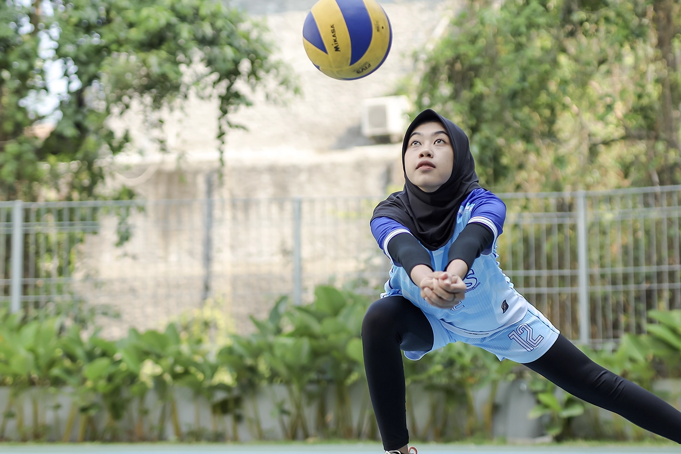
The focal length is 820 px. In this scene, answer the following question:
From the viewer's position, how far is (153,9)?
8.02m

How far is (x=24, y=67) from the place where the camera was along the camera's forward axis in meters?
8.09

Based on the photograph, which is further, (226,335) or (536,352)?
(226,335)

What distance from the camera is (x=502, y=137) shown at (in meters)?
8.28

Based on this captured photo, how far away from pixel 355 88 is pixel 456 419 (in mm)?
7781

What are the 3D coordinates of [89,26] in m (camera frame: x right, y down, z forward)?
(-2.60, -2.07, 8.47)

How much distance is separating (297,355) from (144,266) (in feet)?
5.80

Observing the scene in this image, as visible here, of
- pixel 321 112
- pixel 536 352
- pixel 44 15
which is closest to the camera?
pixel 536 352

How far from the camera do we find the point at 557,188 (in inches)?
332

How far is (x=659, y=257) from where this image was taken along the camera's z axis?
6.72m

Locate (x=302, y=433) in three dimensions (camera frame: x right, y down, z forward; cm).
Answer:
(-31, 170, 681)

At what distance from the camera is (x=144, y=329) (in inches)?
286

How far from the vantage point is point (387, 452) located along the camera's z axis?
3044 mm

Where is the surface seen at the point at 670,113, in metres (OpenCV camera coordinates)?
(3.27, -1.13, 8.15)

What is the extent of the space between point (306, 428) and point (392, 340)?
4.06 meters

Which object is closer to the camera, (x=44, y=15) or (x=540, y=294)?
(x=540, y=294)

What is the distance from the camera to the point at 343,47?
370cm

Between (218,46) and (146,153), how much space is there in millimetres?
4196

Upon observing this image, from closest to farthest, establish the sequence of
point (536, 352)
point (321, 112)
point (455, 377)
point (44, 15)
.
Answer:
point (536, 352) < point (455, 377) < point (44, 15) < point (321, 112)

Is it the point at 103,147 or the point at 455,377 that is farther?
the point at 103,147

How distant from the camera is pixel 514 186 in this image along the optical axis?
861 centimetres

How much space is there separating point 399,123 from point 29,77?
5594 millimetres

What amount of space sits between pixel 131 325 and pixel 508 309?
4.97m
